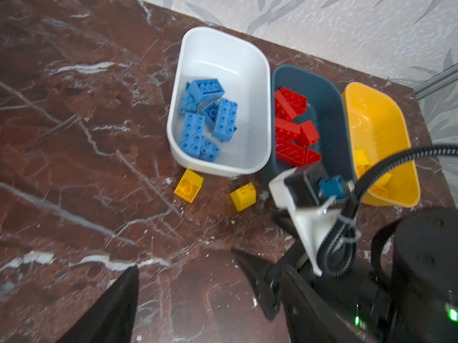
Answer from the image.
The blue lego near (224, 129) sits 25.0 cm from the gripper's fingertips.
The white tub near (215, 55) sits 38.5 cm from the gripper's fingertips.
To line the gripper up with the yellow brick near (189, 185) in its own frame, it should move 2.9 cm to the left and 7.5 cm down.
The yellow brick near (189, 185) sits 21.1 cm from the gripper's fingertips.
